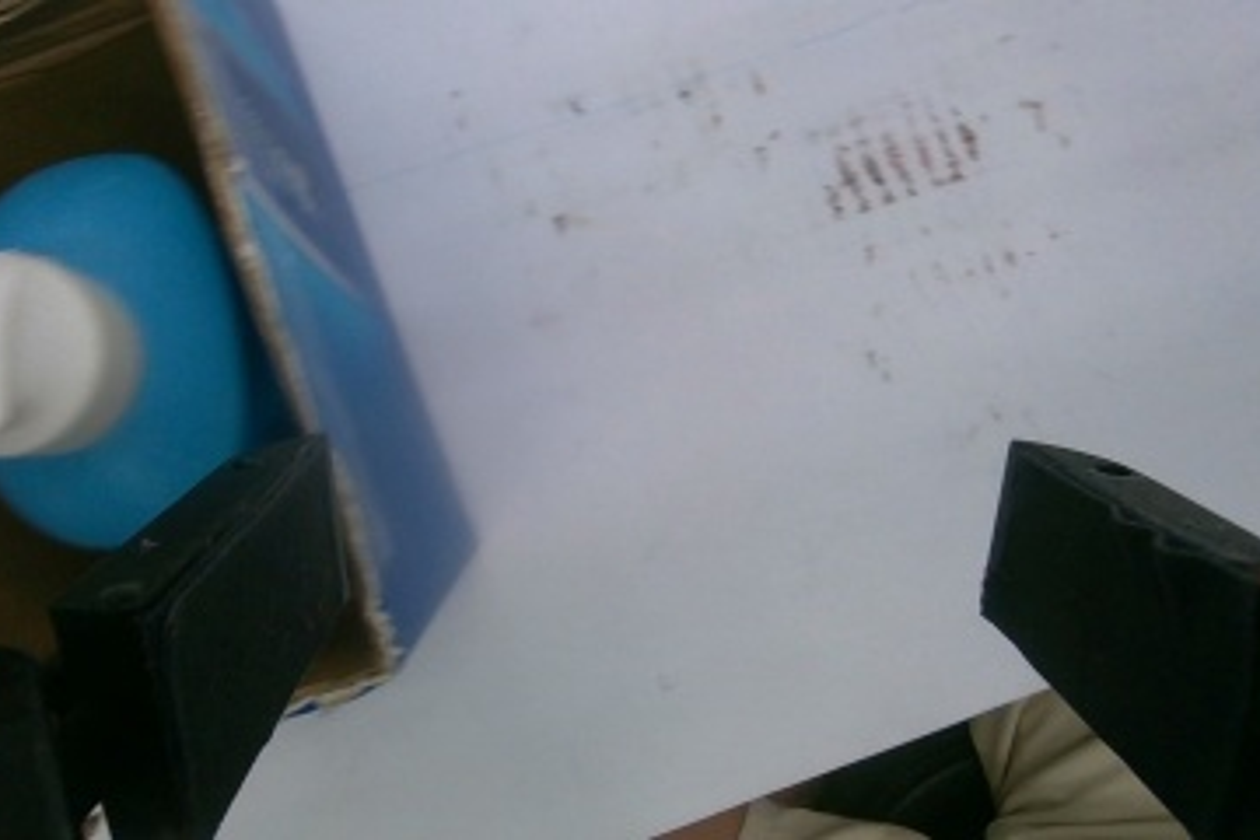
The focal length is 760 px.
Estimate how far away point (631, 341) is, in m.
0.322
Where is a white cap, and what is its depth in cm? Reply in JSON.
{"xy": [8, 351], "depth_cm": 12.3}
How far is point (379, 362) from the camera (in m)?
0.255
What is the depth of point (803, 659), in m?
0.327
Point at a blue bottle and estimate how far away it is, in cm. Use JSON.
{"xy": [131, 351], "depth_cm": 14.6}
